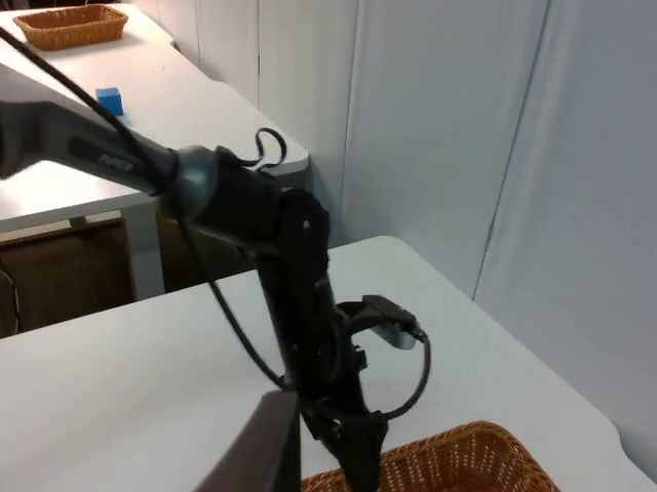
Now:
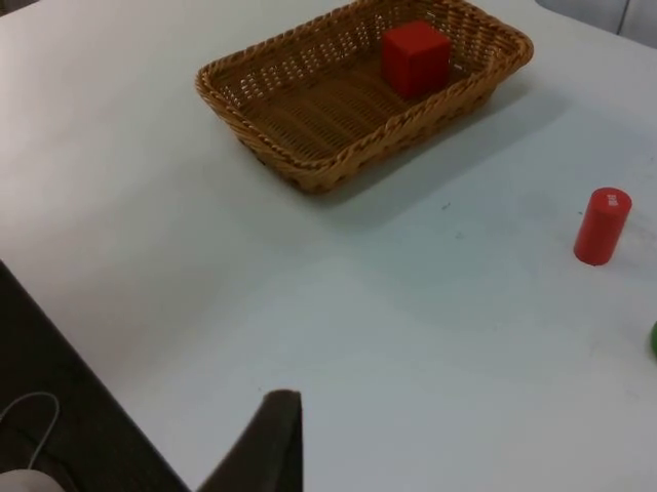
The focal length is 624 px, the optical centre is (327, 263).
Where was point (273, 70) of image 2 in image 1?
out of view
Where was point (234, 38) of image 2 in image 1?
hidden
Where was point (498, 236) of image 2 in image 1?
out of view
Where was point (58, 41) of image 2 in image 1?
[150, 358]
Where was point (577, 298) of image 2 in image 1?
out of view
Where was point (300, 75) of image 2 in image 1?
out of view
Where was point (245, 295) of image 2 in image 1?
out of view
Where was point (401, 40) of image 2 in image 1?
out of view
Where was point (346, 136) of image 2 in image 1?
out of view
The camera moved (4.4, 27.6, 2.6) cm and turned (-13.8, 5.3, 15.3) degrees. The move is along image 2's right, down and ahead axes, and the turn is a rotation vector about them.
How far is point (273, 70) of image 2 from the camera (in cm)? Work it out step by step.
Same point in image 1: out of view, so can't triangulate
Depth by eye: about 64.4 cm
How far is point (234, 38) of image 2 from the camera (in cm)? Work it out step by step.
Same point in image 1: hidden, so can't triangulate
Depth by eye: about 77.9 cm
